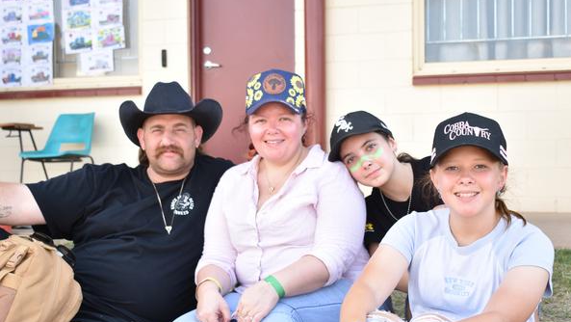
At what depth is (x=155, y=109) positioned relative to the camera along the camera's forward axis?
94.5 inches

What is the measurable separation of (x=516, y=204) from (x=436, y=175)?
3465 millimetres

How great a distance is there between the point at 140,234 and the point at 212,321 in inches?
22.3

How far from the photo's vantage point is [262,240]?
215 centimetres

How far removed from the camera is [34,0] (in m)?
5.98

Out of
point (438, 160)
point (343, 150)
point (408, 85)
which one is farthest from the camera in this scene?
point (408, 85)

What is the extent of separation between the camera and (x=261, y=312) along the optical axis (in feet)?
6.09

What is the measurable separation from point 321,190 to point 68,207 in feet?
3.32

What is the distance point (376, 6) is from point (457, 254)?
3793 millimetres

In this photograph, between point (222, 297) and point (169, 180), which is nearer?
point (222, 297)

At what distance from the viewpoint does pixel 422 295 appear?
180 centimetres

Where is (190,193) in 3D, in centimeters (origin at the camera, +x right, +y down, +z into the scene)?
(-38, 13, 242)

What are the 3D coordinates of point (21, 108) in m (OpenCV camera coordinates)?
(-2.58, -0.51, 5.95)

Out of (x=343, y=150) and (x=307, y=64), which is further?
(x=307, y=64)

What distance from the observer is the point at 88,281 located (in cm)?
230

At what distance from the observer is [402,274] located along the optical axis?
1.82 m

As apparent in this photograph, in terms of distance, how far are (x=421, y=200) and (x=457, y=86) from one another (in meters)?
3.12

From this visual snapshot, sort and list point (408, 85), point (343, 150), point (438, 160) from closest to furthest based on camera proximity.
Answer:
point (438, 160)
point (343, 150)
point (408, 85)

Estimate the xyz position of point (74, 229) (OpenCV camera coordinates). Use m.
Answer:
(-0.85, 0.28, 2.45)

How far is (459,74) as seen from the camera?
16.6ft

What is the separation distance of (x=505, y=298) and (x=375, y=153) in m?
0.73

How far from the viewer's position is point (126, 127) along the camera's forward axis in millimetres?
2549

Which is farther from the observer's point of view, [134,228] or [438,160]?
[134,228]
